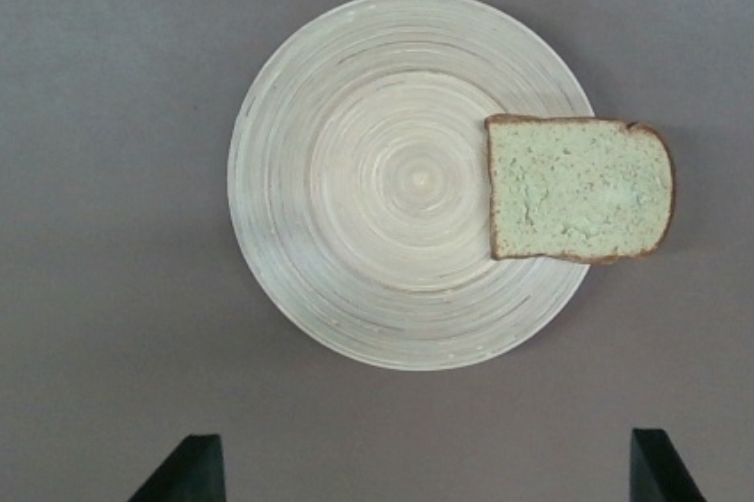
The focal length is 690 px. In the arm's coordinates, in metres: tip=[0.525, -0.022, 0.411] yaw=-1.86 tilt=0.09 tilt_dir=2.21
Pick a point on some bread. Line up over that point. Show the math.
Bread: at (581, 185)
Where the gripper would land: (488, 180)
Gap right in the image ≈ 0.072 m
Gap up in the image ≈ 0.001 m
Image right, in the arm's axes = (cos(yaw), sin(yaw)) = (cos(-1.86), sin(-1.86)) = (-0.285, -0.958)
Image up, in the arm's axes = (-sin(yaw), cos(yaw)) = (0.958, -0.285)
Move = gap right * image right + gap up * image up = 0.072 * (-0.285, -0.958) + 0.001 * (0.958, -0.285) = (-0.020, -0.069) m
Goal = tip + move = (0.525, -0.022) + (-0.020, -0.069) = (0.505, -0.091) m
Length of the move = sqrt((-0.020)^2 + (-0.069)^2) = 0.072 m
Lined up to begin with (within 0.02 m)? 0.072 >= 0.02, so no
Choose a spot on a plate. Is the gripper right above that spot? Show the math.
Plate: at (359, 142)
Where the gripper would land: (488, 180)
Gap right in the image ≈ -0.106 m
Gap up in the image ≈ 0.033 m
Image right, in the arm's axes = (cos(yaw), sin(yaw)) = (cos(-1.86), sin(-1.86)) = (-0.285, -0.958)
Image up, in the arm's axes = (-sin(yaw), cos(yaw)) = (0.958, -0.285)
Move = gap right * image right + gap up * image up = -0.106 * (-0.285, -0.958) + 0.033 * (0.958, -0.285) = (0.062, 0.092) m
Goal = tip + move = (0.525, -0.022) + (0.062, 0.092) = (0.587, 0.070) m
Length of the move = sqrt(0.062^2 + 0.092^2) = 0.111 m
Lined up (within 0.02 m)? 0.111 >= 0.02, so no
